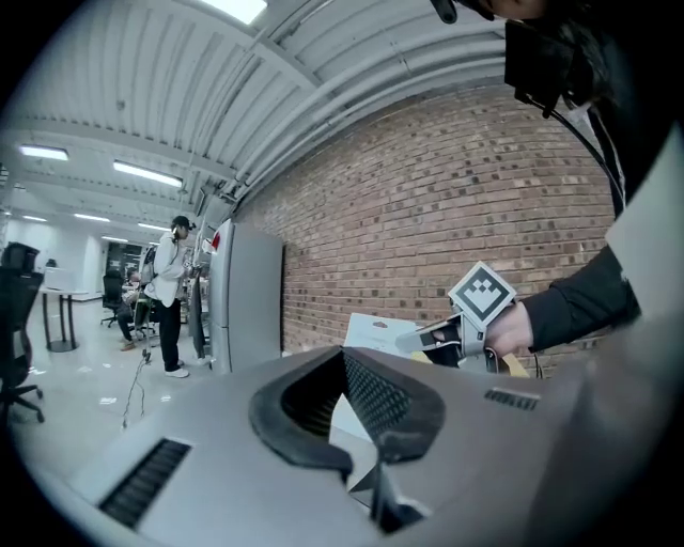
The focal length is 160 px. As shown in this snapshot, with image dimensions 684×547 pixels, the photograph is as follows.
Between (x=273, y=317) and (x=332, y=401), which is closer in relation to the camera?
(x=332, y=401)

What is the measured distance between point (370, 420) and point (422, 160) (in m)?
1.216

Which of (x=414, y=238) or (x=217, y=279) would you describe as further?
(x=217, y=279)

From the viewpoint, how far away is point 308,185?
150.9cm

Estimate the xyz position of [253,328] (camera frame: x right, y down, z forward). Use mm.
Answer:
(-748, 494, 1237)

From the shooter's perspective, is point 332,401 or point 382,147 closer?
point 332,401

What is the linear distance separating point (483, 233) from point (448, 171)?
0.420 metres

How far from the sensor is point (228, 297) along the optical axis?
3.571 ft

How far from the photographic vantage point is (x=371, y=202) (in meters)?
1.059

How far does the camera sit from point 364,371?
7.8 centimetres

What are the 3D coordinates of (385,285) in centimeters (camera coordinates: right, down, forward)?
(26.2, 9.2, 95.4)

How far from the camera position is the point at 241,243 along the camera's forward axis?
119.8 centimetres

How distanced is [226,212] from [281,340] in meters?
2.944

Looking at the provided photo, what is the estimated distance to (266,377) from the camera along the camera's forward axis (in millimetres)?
69

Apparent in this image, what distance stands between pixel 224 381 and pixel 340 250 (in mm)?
1144

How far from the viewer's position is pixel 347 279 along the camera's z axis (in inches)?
44.20

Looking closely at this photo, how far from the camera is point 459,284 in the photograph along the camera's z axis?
0.613 feet

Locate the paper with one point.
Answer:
(374, 331)
